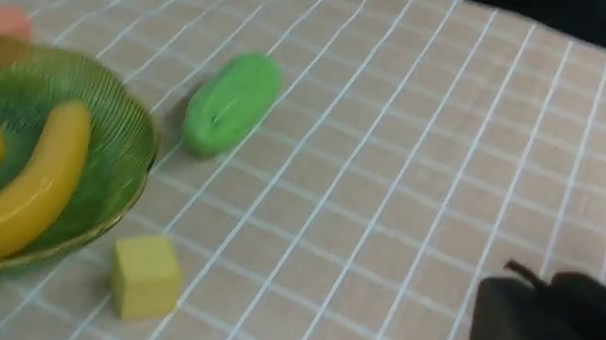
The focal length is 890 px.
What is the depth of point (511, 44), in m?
0.916
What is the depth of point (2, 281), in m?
0.571
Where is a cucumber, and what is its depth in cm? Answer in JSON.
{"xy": [228, 106], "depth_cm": 67.9}
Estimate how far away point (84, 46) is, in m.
0.812
